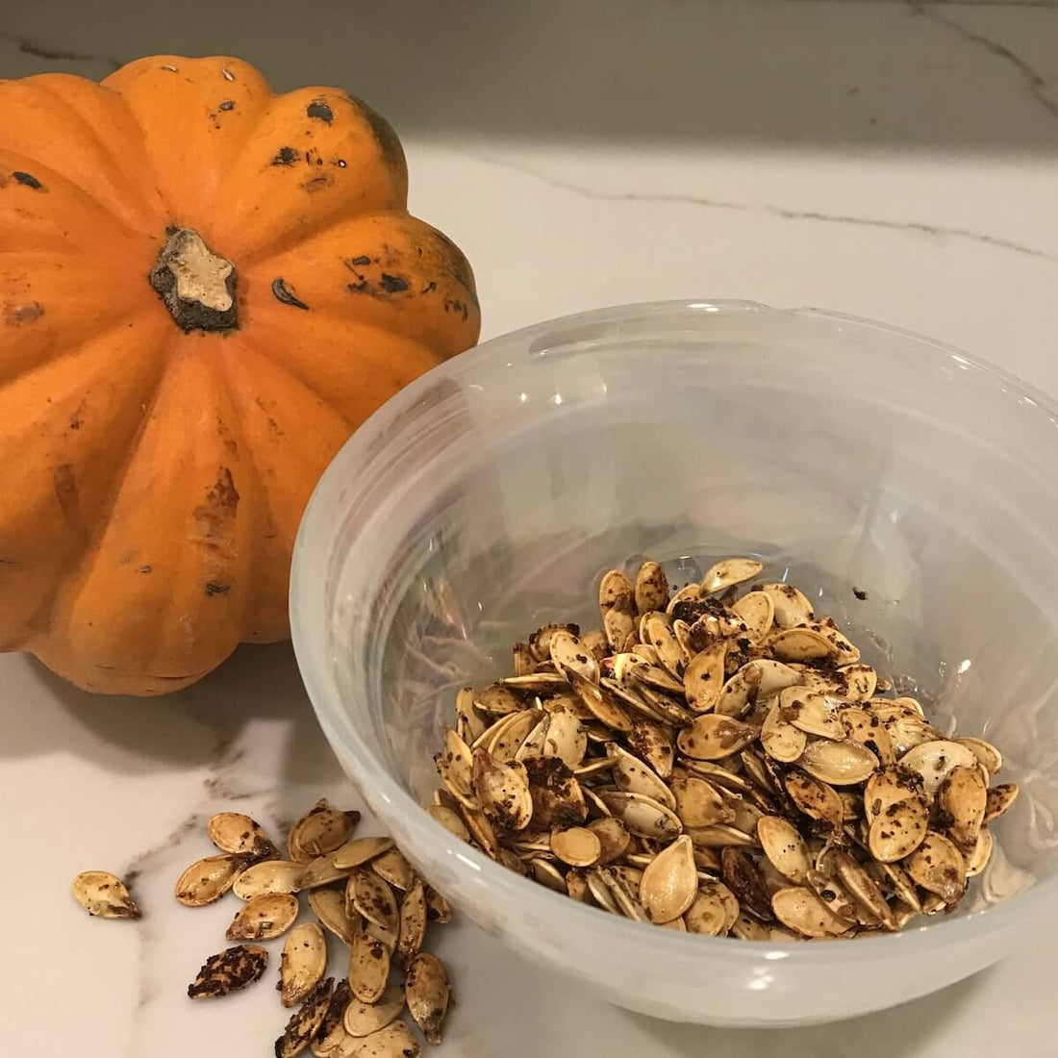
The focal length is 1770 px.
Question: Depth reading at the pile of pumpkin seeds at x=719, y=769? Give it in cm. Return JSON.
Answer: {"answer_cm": 35.5}

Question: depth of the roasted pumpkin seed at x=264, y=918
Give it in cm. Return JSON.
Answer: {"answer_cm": 35.4}

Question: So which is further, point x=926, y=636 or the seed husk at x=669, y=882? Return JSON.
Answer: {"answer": "point x=926, y=636"}

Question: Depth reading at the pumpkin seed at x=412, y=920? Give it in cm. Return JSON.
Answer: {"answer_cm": 34.9}

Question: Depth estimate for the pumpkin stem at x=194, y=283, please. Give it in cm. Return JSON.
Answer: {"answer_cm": 35.1}

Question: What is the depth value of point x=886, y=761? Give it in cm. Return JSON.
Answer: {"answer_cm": 35.7}

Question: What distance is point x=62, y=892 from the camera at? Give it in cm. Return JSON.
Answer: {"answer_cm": 36.3}

